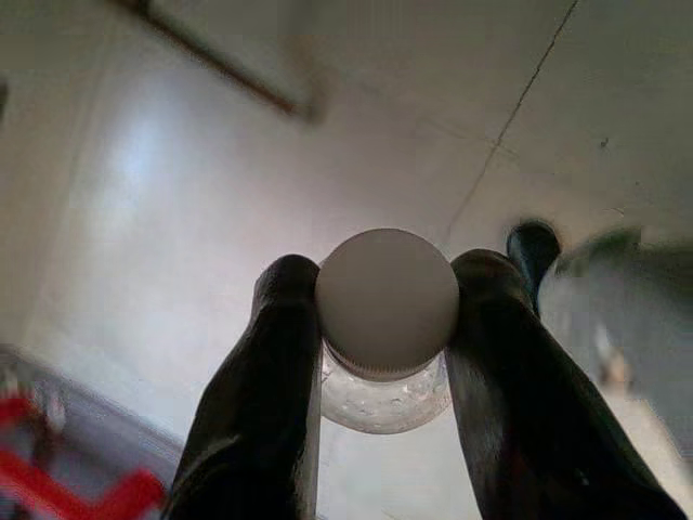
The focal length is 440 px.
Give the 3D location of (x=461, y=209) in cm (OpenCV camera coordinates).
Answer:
(15.7, -7.0, 61.6)

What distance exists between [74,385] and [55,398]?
5.8 centimetres

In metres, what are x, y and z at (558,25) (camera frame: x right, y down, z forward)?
(0.266, -0.299, 0.559)

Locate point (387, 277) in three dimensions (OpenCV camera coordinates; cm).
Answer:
(0.7, 0.3, 8.7)

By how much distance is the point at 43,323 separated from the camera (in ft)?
2.963

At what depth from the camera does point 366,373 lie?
84mm

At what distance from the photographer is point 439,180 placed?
2.043 feet

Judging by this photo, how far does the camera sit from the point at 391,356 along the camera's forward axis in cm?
8.1

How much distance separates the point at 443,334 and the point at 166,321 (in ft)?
2.703

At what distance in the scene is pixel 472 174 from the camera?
0.608 meters

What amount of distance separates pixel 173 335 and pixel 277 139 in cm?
41.3

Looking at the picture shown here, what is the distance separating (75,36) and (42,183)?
0.284 meters

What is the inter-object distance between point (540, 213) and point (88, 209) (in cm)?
79.4

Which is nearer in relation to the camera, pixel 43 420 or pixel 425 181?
pixel 425 181

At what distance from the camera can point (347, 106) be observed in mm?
640

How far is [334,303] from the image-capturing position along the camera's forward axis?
85 mm

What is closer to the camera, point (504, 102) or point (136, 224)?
point (504, 102)

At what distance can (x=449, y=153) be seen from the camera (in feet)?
2.014

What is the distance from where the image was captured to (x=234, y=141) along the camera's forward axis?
2.320 feet

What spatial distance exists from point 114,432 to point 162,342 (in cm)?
23.5

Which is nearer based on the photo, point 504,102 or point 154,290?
point 504,102
